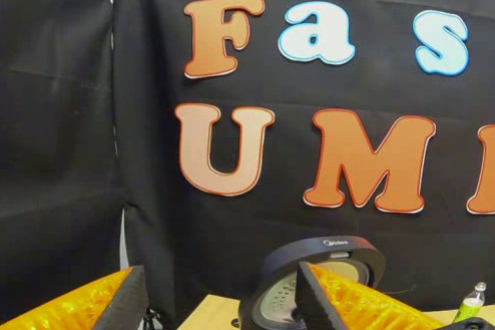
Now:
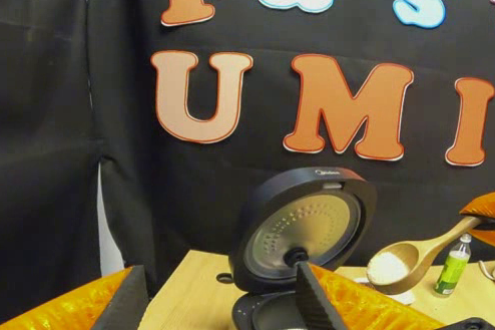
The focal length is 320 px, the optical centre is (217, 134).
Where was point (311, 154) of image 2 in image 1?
[330, 209]
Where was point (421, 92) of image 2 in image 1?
[443, 143]
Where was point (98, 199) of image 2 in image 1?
[121, 243]
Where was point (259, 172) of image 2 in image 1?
[278, 224]
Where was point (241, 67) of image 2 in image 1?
[263, 122]
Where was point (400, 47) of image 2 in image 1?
[422, 97]
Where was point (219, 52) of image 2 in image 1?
[242, 107]
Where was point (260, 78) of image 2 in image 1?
[281, 133]
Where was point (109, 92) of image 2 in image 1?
[134, 141]
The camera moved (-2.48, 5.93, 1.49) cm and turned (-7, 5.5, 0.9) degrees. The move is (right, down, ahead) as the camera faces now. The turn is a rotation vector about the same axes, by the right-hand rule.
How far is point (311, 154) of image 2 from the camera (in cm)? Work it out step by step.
Match in image 1: (330, 209)
Lens distortion: too large to triangulate
Estimated depth: about 86.4 cm
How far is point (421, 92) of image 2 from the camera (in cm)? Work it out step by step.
Match in image 1: (443, 143)
Lens distortion: too large to triangulate
Estimated depth: about 77.2 cm
